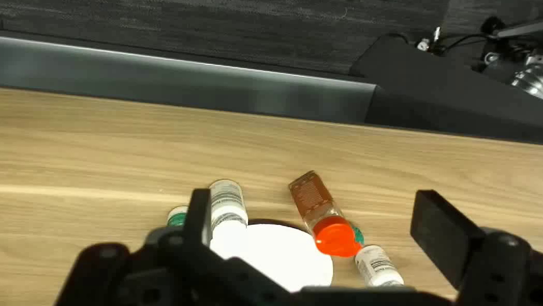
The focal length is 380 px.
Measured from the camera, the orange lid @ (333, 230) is 40.5 cm away.
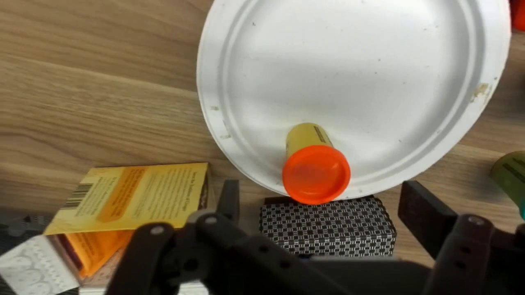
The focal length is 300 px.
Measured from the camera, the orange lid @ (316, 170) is 21.9 cm away.
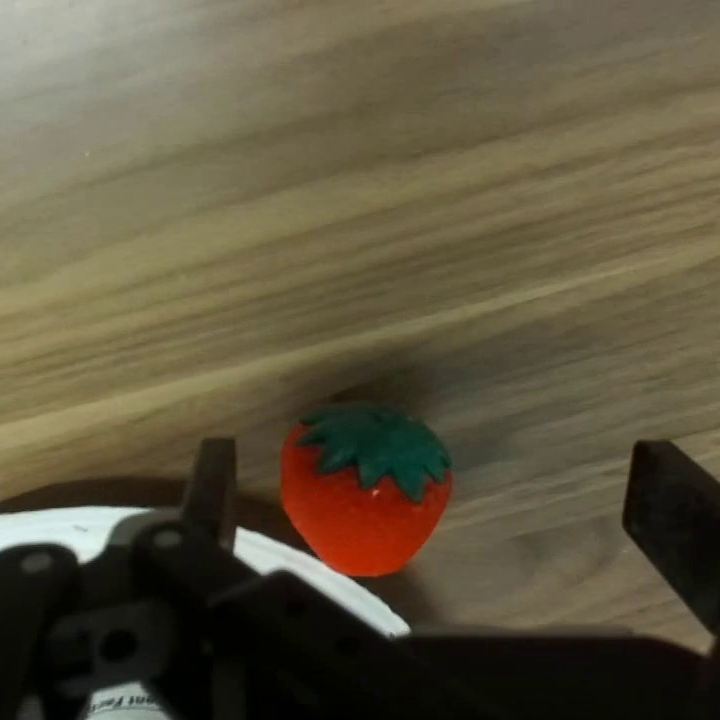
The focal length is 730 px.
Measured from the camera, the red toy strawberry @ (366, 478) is 17.7 cm away.
